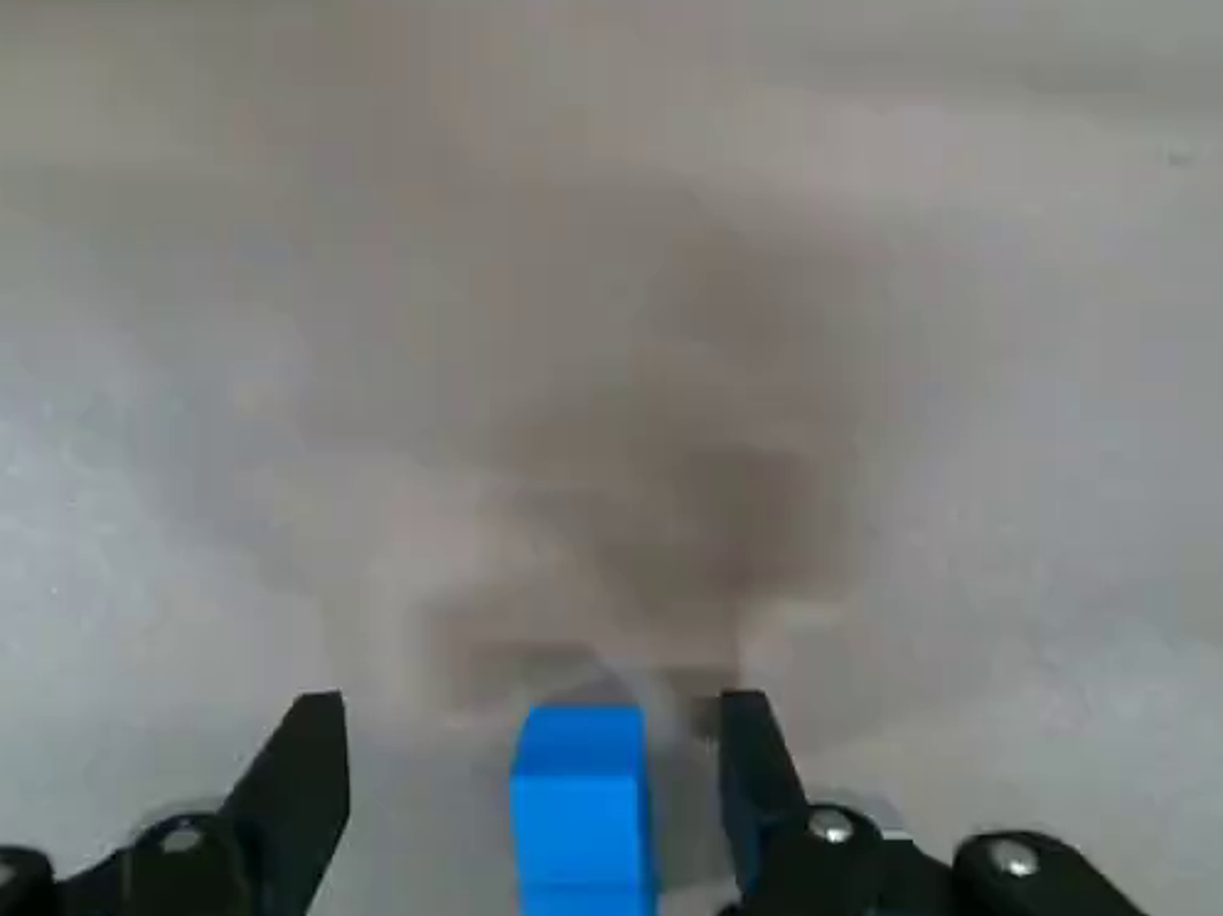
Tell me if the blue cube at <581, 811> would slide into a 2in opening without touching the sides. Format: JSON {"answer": true}
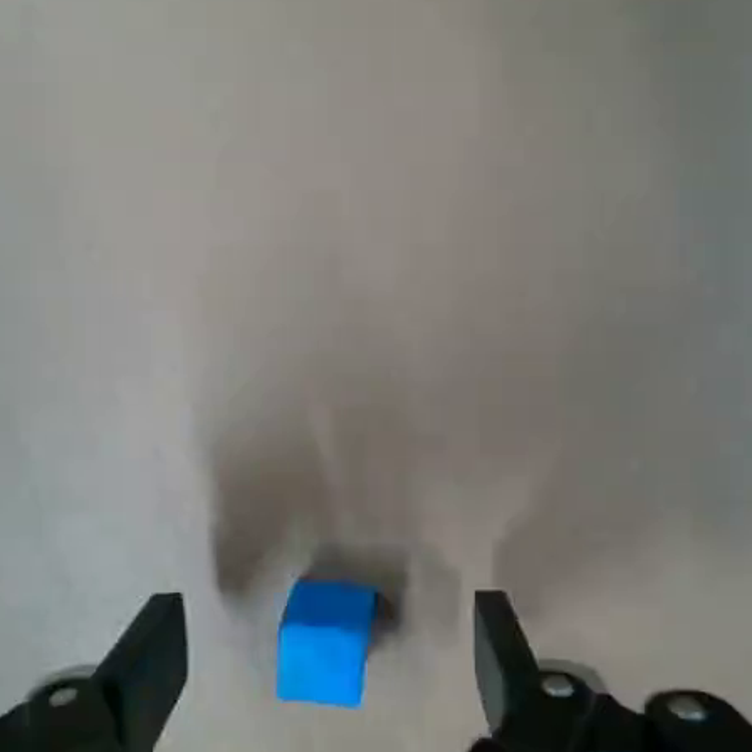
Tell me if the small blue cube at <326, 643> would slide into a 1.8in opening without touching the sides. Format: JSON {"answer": true}
